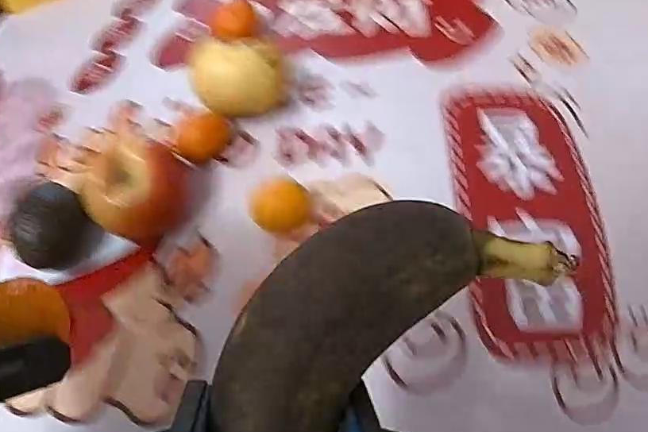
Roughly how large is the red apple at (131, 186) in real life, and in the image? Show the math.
Physical span ~ 6.6 cm
Opposite edges: (89, 169), (187, 208)
Apparent span = sqrt((187 - 89)**2 + (208 - 169)**2) = 105 px
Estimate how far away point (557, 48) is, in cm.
32.7
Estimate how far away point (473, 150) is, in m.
0.293
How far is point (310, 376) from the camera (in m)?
0.101
